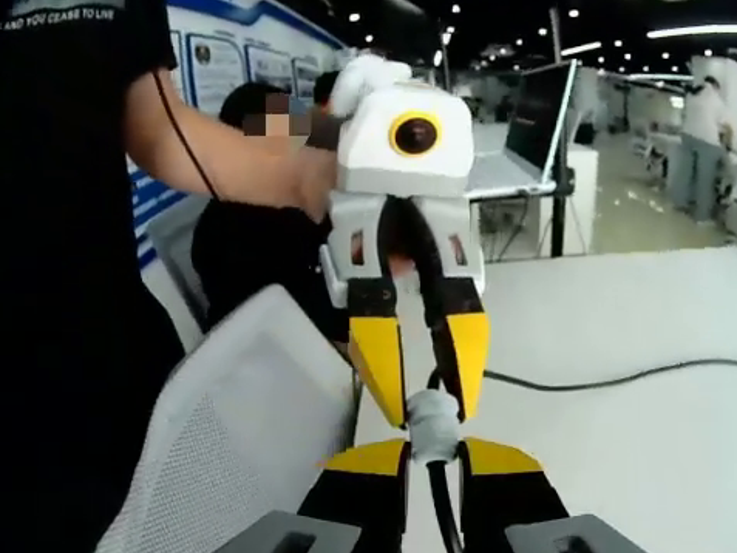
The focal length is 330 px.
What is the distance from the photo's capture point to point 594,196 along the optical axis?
160.0 cm

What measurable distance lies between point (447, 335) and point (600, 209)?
3172 mm

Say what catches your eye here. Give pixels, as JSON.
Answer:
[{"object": "thin black cable", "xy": [447, 508]}]

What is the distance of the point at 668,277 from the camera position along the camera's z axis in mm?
430

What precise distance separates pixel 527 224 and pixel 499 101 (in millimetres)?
2601

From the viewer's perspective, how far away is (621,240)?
6.307 feet

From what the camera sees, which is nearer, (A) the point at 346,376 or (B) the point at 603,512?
(B) the point at 603,512

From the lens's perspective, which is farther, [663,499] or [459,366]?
[663,499]

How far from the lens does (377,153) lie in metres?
0.163

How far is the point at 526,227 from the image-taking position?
2146mm

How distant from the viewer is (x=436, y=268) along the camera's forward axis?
6.47 inches

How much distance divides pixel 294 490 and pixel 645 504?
340 mm

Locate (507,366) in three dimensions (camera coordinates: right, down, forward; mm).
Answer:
(170, 114, 369)

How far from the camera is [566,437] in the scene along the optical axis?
0.260 meters

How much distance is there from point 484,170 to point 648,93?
4.677 metres

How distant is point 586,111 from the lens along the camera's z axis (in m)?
3.547

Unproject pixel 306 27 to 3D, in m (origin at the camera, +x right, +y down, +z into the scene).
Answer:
(-0.749, -2.506, 2.573)

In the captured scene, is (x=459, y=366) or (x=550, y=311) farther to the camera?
(x=550, y=311)
